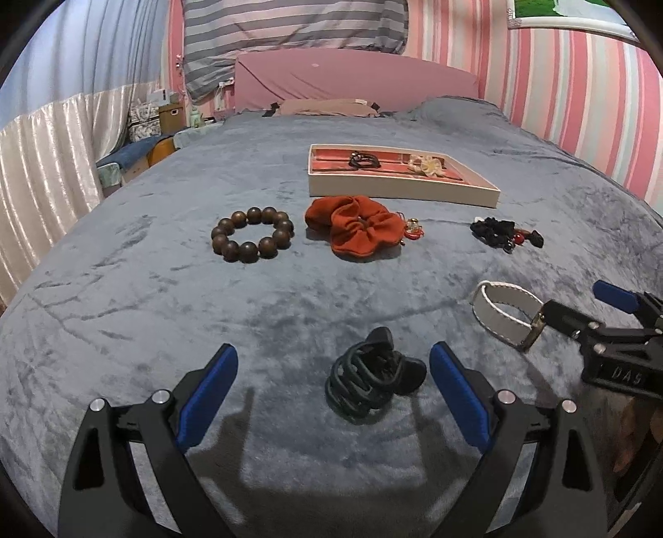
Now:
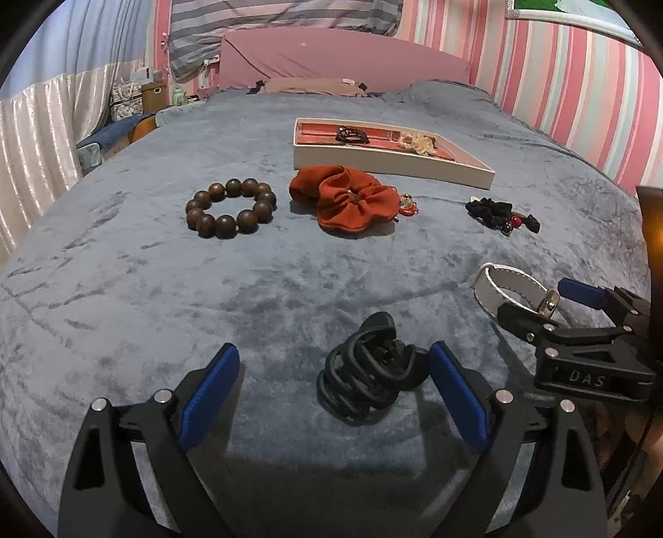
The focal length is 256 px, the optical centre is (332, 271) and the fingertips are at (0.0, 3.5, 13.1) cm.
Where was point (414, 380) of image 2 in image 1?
[405, 386]
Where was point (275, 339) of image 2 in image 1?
[293, 350]
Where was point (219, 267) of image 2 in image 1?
[243, 289]
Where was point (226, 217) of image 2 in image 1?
[249, 243]
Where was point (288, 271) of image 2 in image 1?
[304, 292]
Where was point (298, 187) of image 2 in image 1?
[313, 217]
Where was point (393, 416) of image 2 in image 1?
[391, 417]
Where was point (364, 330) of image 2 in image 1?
[362, 343]
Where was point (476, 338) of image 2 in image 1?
[471, 350]
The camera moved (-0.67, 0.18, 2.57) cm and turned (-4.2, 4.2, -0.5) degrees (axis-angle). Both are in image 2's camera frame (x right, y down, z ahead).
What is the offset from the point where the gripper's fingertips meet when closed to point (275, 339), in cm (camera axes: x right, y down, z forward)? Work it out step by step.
In image 1: (293, 350)
Lens distortion: small
With the camera's turn undone = (293, 350) rotated by (4.2, -4.2, 0.5) degrees = (274, 330)
Disparity in y = 330 - 339 = -9 px, too small to triangulate
Estimated depth ≈ 14.1 cm
Right of the camera ≈ -3.3 cm
Down from the camera ≈ 3.9 cm
Offset = (right, down, depth) - fingertips = (-3.3, 3.9, 14.1) - (0.0, 3.5, 13.1) = (-3.3, 0.4, 1.0) cm
If I closed now, would that point be between the fingertips? maybe
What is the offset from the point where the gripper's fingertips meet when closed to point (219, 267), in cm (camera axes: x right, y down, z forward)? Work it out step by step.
In image 1: (243, 289)
Lens distortion: small
With the camera's turn undone = (243, 289) rotated by (4.2, -4.2, 0.5) degrees = (222, 270)
Disparity in x = 222 - 219 = 3 px, too small to triangulate
Estimated depth ≈ 17.8 cm
Right of the camera ≈ -8.4 cm
Down from the camera ≈ -0.3 cm
Offset = (right, down, depth) - fingertips = (-8.4, -0.3, 17.8) - (0.0, 3.5, 13.1) = (-8.4, -3.8, 4.7) cm
If I closed now, would that point be between the fingertips? no
